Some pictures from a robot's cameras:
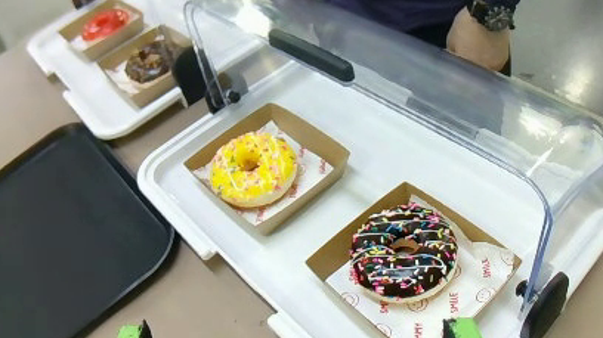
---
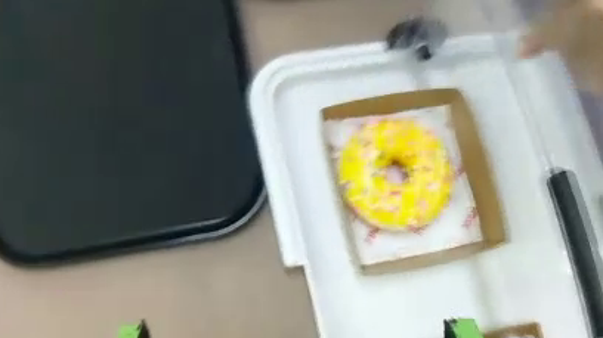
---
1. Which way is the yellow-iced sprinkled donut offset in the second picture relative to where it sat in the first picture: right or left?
Right.
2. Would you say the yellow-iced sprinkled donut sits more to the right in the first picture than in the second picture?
No.
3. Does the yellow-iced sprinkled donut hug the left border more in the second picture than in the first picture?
No.
